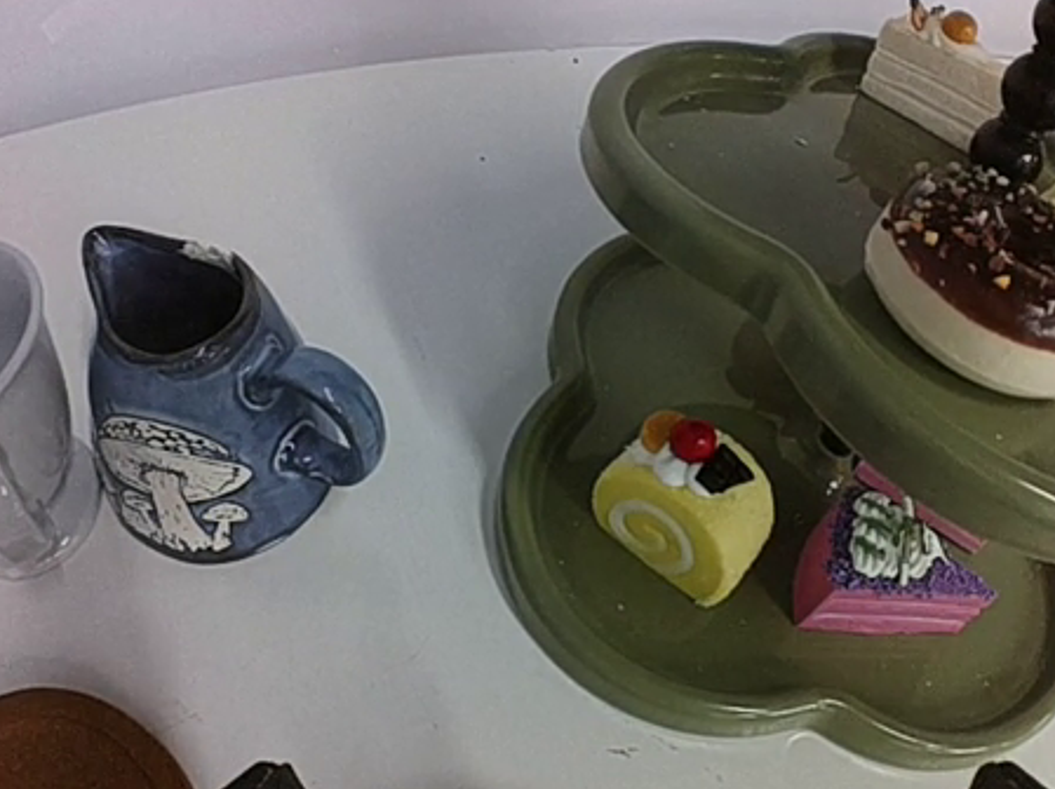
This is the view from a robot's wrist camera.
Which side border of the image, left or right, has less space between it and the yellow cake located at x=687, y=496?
right

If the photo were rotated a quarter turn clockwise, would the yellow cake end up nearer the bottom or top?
bottom

